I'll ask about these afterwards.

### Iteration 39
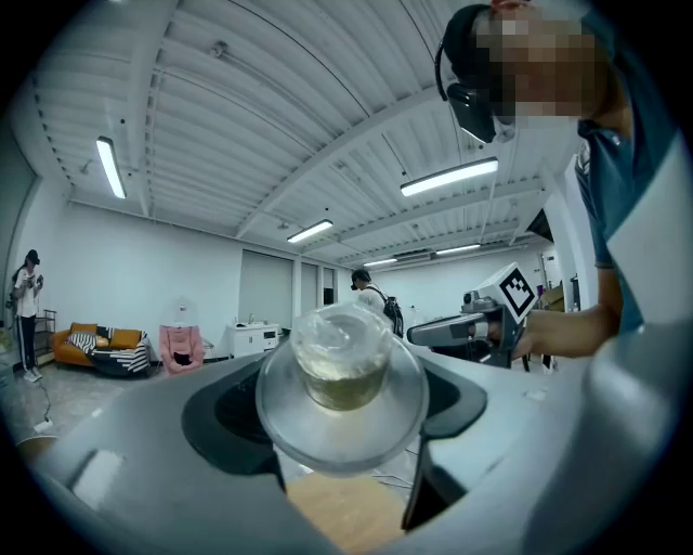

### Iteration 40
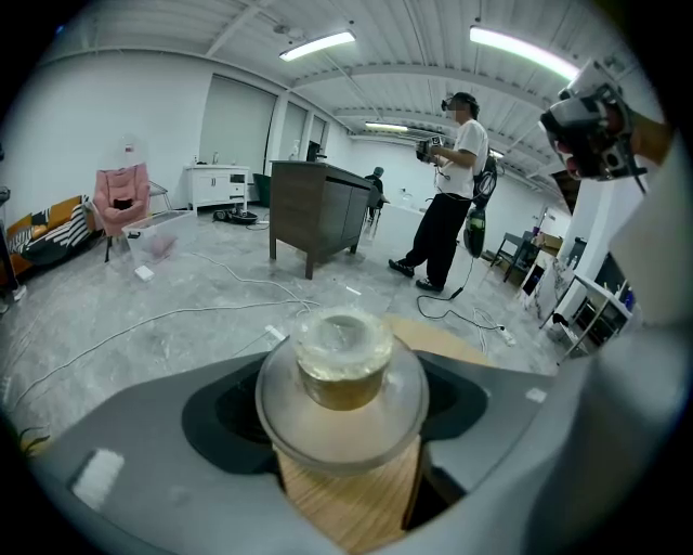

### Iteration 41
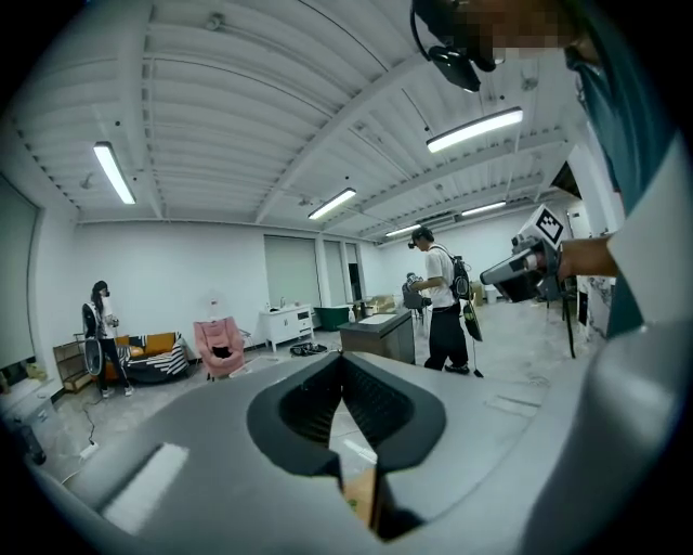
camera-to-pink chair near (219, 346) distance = 190 cm
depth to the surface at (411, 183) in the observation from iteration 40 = 471 cm
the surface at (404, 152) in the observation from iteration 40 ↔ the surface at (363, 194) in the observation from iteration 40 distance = 480 cm
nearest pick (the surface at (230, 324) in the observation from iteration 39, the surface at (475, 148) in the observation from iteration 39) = the surface at (475, 148) in the observation from iteration 39
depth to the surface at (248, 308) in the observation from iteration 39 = 353 cm
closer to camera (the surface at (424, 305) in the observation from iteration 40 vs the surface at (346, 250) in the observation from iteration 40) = the surface at (424, 305) in the observation from iteration 40
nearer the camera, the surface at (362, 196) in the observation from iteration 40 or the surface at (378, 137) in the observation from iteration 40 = the surface at (362, 196) in the observation from iteration 40
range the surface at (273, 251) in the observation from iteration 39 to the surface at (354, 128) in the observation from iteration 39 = 371 cm
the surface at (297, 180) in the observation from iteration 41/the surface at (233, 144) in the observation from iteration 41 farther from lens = the surface at (297, 180) in the observation from iteration 41
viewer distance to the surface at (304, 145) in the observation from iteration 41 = 169 cm
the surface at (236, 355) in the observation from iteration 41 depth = 179 cm
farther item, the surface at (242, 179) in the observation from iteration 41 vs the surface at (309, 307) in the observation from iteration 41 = the surface at (309, 307) in the observation from iteration 41
